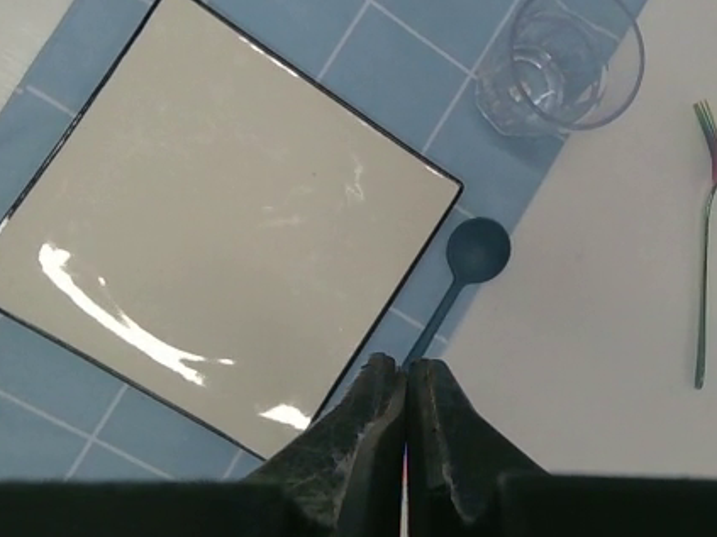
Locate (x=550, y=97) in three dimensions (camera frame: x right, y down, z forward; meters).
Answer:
(0.129, -0.115, 0.441)

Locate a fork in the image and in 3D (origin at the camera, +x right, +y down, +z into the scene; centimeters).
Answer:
(705, 238), at (26.1, -2.3, 47.9)

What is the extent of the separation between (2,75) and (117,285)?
13.9 cm

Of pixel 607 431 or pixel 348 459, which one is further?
pixel 607 431

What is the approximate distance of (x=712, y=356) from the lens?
48.3cm

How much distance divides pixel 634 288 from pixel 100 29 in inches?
15.46

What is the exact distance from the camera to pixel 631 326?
47.2 centimetres

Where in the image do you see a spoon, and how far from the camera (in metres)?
(477,251), 0.437 metres

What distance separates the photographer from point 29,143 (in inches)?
16.09

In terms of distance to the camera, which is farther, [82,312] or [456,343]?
[456,343]

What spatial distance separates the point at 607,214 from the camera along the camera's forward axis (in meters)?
0.466

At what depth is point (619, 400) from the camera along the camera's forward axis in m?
0.472

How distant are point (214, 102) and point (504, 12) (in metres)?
0.204

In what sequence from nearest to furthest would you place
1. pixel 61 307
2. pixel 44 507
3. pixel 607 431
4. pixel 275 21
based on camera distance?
pixel 44 507 < pixel 61 307 < pixel 275 21 < pixel 607 431

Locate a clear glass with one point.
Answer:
(560, 56)

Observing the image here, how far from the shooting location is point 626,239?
469mm

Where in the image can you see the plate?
[219, 221]

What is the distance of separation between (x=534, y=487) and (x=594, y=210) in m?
0.463

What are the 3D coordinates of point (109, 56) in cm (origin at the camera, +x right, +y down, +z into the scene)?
(-14.8, -12.7, 41.4)

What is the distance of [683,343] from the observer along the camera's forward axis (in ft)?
1.571

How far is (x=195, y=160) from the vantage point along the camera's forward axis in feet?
1.347
